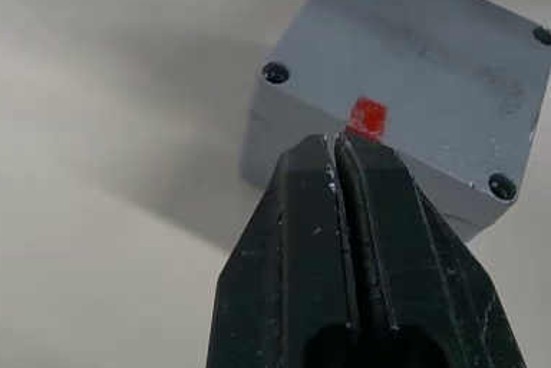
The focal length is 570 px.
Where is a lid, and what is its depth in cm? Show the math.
Pixel: (419, 72)
Endpoints: (298, 16), (539, 112)
Size in the image = sqrt((539 - 298)^2 + (112 - 16)^2) = 259 px
Actual size: about 7.7 cm
Distance from the camera = focal length * actual size / size in the image = 570 * 7.7 / 259 = 16.9 cm
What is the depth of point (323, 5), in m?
0.174
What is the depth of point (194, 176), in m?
0.189
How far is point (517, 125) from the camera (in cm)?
16.1
